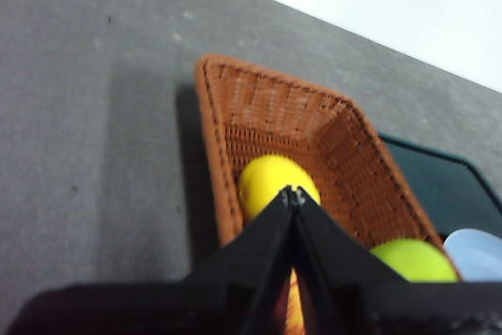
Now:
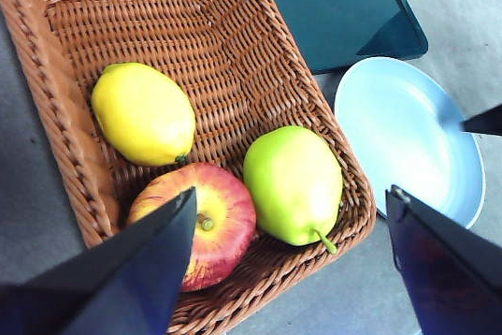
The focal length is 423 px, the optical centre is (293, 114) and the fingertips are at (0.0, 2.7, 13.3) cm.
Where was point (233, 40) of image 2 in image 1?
[347, 179]
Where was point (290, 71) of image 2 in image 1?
[401, 204]
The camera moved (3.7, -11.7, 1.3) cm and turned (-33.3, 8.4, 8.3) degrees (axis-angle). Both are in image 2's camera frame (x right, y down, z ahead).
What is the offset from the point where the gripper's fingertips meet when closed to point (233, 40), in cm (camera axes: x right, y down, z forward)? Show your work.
In image 1: (347, 179)
Lens distortion: small
Corrected for the turn = (347, 179) rotated by (33.3, -8.4, -8.3) degrees = (275, -83)
Disparity in y = -83 - 40 = -123 px
Pixels from centre = -83 - 114 = -197 px
Depth = (focal length * move down - pixels from centre * move ahead) / disparity = (423 * (-11.7) - (-197) * 1.3) / (-123) = (-4949.1 - (-256.1)) / (-123) = -4693 / (-123) = 38.2 cm
Right of the camera = (x - centre x) * depth / focal length = (233 - 293) * 38.2 / 423 = -5.4 cm
Down from the camera = (y - centre y) * depth / focal length = (40 - 114) * 38.2 / 423 = -6.7 cm
From the fingertips = (right, down, depth) - fingertips = (-5.4, -6.7, 38.2) - (0.0, 2.7, 13.3) = (-5.4, -9.4, 24.9) cm
Between the fingers? no
